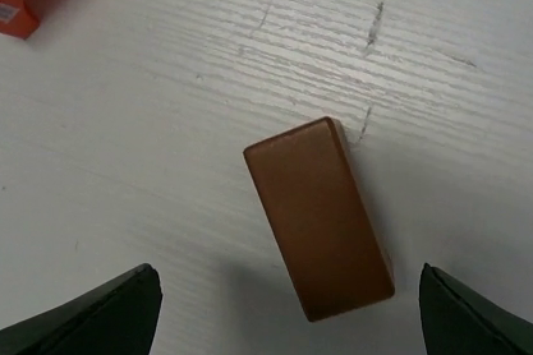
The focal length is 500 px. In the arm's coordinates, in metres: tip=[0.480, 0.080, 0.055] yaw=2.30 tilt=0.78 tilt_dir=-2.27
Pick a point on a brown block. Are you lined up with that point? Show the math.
Brown block: at (339, 267)
Spot straight below the gripper: (293, 271)
Gap right in the image ≈ 0.015 m
Gap up in the image ≈ 0.002 m
Image right, in the arm's axes = (cos(yaw), sin(yaw)) = (cos(2.30), sin(2.30)) = (-0.666, 0.746)
Image up, in the arm's axes = (-sin(yaw), cos(yaw)) = (-0.746, -0.666)
Move = gap right * image right + gap up * image up = 0.015 * (-0.666, 0.746) + 0.002 * (-0.746, -0.666) = (-0.011, 0.010) m
Target = tip + move = (0.480, 0.080) + (-0.011, 0.010) = (0.469, 0.090) m
Distance to move = sqrt((-0.011)^2 + 0.010^2) = 0.015 m
Lined up (within 0.02 m)? 0.015 < 0.02, so yes
